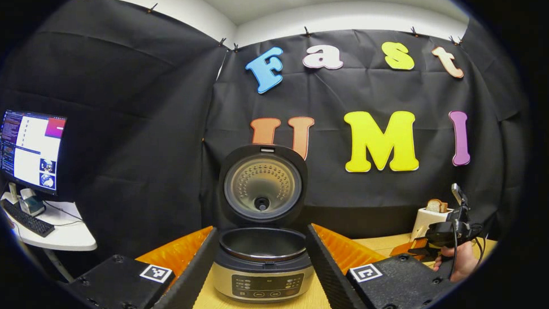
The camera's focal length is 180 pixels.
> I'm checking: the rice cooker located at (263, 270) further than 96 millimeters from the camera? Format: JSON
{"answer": true}
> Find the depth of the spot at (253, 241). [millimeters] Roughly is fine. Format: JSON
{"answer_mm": 411}
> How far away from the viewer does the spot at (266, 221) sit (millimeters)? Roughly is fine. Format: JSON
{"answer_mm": 438}
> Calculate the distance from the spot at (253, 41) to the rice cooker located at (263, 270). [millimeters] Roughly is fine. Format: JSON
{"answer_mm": 2064}
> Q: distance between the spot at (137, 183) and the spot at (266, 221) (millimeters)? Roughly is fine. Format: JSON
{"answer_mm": 614}
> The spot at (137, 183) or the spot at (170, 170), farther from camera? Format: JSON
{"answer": "spot at (170, 170)"}
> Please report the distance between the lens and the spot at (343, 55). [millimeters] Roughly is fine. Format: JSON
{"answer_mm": 784}
